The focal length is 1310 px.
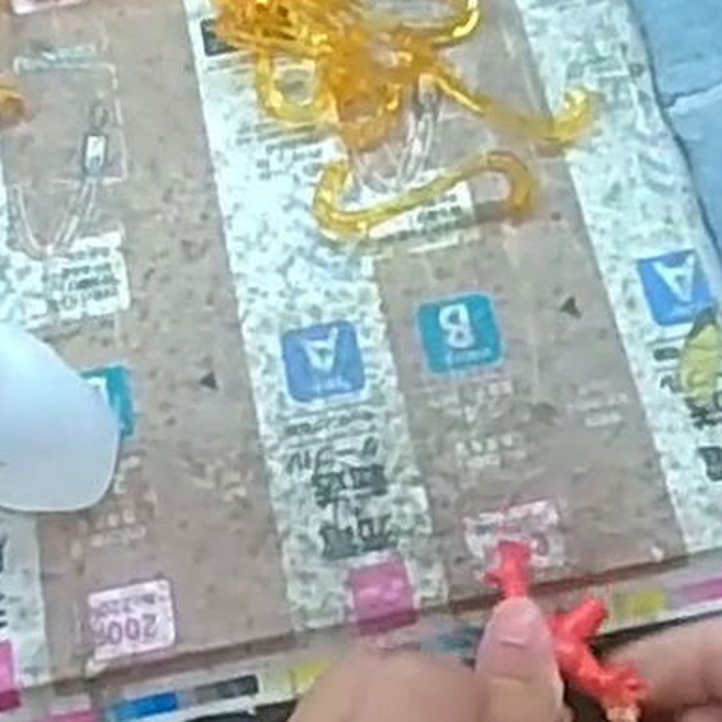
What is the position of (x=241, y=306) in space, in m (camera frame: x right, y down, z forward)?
(-0.031, -0.015, 0.346)

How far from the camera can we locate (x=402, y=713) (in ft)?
0.80

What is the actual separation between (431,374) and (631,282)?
0.190 ft

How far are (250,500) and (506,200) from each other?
0.10m

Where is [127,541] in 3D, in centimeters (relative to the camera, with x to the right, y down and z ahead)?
(-5.7, 4.4, 32.5)

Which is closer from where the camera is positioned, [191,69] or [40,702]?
[40,702]

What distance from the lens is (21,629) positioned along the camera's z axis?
0.32m

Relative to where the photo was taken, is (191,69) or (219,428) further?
(191,69)

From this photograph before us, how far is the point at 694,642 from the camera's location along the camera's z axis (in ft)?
0.95

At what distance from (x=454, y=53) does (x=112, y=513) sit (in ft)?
0.52

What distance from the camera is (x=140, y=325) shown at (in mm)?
344

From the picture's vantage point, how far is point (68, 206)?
0.36 m

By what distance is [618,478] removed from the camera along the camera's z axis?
32.6 cm

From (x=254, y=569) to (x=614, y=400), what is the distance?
9.9 centimetres

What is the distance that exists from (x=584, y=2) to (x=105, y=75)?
0.459 feet

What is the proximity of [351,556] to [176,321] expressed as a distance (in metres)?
0.08

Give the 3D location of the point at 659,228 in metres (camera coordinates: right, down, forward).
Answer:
(0.079, -0.035, 0.348)

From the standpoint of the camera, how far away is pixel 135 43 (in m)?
0.38

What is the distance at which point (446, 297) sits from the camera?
0.34m

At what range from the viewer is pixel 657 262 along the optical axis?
34.5cm
